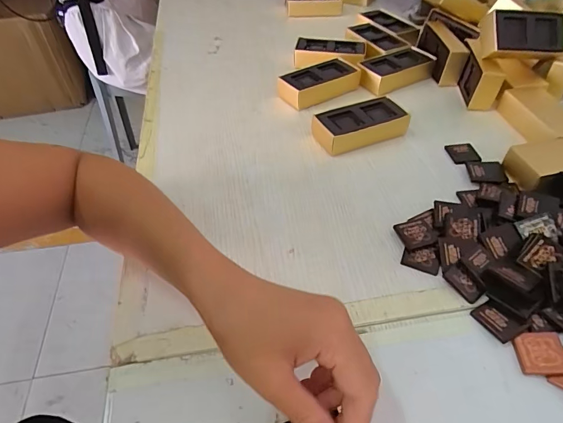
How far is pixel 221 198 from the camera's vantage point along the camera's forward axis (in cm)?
43.5

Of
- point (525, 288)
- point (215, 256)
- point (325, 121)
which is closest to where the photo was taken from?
point (215, 256)

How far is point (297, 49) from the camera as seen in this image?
630 mm

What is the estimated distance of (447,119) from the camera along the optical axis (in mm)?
545

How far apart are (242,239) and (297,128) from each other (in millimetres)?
204

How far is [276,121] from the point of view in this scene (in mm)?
548

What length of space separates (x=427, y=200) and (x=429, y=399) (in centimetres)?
20.7

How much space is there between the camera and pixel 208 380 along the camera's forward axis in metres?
0.293

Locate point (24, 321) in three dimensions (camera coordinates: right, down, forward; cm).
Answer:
(-77.4, 33.0, 116.1)

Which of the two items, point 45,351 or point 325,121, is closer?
point 325,121

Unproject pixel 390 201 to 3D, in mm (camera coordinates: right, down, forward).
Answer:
(119, -11, 420)

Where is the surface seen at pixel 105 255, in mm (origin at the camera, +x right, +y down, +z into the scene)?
(-600, 149, 1310)

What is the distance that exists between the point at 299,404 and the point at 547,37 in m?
0.625

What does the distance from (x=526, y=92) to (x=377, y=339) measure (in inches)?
17.58

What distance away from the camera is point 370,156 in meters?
0.484

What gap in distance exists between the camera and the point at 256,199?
1.402 feet

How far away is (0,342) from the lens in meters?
1.109

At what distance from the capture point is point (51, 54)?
1938mm

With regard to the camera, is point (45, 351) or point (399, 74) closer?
point (399, 74)

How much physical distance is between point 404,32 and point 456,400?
0.626 metres

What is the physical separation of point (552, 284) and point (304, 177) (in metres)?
0.258

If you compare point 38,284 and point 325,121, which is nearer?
point 325,121

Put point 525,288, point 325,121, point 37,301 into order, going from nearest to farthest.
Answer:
point 525,288 < point 325,121 < point 37,301
